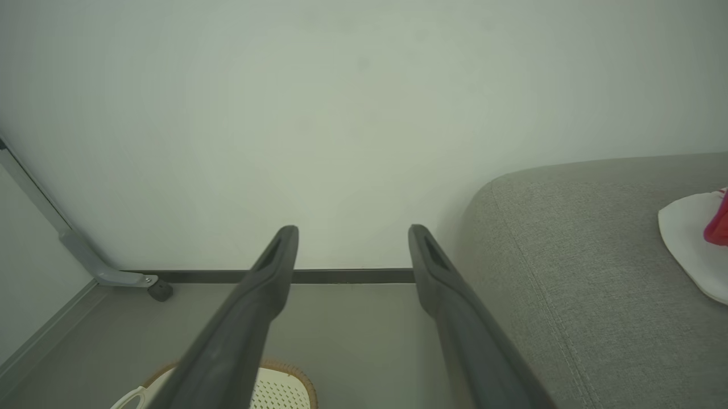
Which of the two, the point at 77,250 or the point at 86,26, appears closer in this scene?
the point at 86,26

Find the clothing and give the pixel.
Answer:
(690, 245)

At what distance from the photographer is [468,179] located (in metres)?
0.510

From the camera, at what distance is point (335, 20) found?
1.291ft

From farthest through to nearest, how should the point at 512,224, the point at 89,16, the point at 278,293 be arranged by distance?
1. the point at 89,16
2. the point at 512,224
3. the point at 278,293

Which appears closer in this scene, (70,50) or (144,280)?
(70,50)

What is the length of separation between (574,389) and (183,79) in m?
0.653

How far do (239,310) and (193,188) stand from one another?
2.111ft

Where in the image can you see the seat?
(568, 255)

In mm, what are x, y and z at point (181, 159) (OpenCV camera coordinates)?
(-380, -134, 568)

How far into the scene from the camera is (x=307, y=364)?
565mm

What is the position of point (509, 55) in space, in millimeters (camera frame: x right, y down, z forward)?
(198, -236, 387)

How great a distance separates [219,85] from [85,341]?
2.471ft

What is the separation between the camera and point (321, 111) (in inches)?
18.68

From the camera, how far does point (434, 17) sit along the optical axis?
0.375 metres

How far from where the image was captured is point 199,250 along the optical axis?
2.379ft

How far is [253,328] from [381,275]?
0.621 m

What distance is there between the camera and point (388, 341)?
581 mm

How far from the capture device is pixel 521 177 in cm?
40.4
